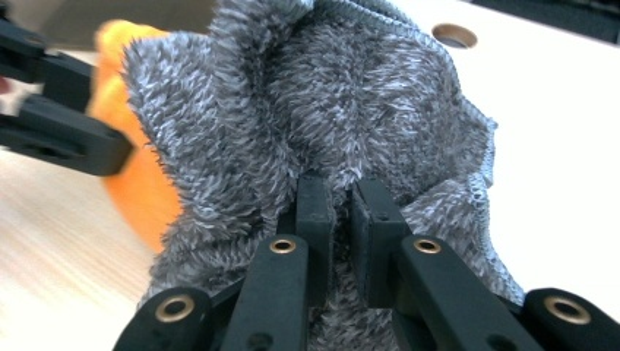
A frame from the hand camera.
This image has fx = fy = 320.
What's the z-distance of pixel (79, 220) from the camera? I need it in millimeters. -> 201
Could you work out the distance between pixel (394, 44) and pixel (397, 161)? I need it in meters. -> 0.048
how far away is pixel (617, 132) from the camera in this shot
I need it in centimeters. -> 27.6
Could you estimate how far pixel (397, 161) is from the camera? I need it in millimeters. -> 121
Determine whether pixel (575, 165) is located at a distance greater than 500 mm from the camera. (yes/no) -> no
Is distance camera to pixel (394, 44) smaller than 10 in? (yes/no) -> yes
